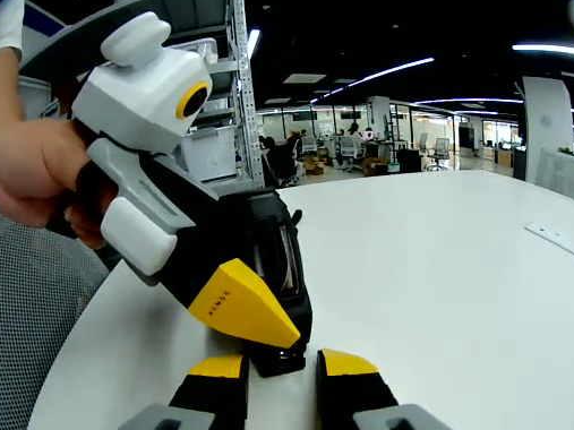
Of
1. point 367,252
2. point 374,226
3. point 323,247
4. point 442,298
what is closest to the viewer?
point 442,298

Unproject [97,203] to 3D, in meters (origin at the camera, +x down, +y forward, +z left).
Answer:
(-0.008, 0.087, 0.089)

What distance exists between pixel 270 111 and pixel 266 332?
20.179 feet

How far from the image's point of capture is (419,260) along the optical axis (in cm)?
19.9

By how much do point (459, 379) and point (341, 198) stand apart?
375 mm

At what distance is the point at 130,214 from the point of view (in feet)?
0.261

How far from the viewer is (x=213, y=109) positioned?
6.553 ft

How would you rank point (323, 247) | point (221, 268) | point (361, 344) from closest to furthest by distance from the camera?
point (221, 268) → point (361, 344) → point (323, 247)

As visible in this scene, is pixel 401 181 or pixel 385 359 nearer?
pixel 385 359

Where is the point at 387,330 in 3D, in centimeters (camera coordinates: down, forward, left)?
(7.1, 12.7, -6.3)

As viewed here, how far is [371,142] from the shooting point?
4.916 metres

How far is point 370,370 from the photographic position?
0.075 meters

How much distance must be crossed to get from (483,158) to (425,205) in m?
6.256

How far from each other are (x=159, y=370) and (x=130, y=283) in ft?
0.474

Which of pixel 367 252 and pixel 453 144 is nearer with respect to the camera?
pixel 367 252

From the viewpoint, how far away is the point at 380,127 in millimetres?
5224

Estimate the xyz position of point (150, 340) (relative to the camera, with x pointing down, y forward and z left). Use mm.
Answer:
(88, 136, 100)

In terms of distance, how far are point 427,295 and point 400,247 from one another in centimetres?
8.6

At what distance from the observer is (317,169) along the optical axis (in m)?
4.940

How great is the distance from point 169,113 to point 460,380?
0.706 ft

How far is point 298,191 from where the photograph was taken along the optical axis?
0.525m

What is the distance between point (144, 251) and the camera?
0.082 meters

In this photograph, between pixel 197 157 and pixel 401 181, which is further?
pixel 197 157
